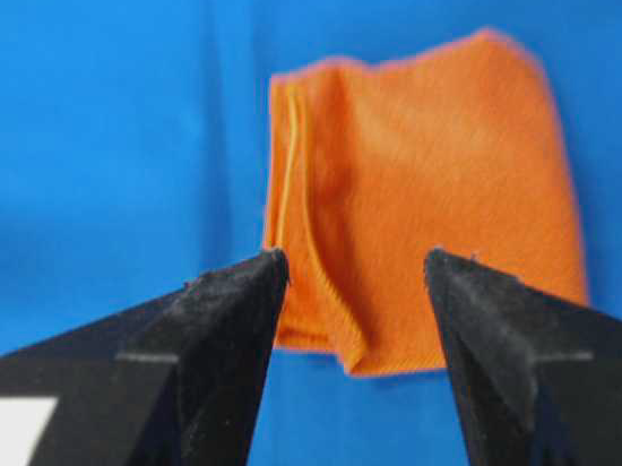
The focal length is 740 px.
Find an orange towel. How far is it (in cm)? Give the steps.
Position in the image: (403, 157)
Edge pixels: (264, 236), (568, 178)
Apparent size = sqrt((568 - 264)^2 + (236 - 178)^2) = 309 px
True size ≈ 14.3 cm
Distance = focal length * true size / apparent size = 740 * 14.3 / 309 = 34.2 cm
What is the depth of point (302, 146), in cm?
35.2
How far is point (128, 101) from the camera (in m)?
0.381
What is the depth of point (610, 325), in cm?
9.8
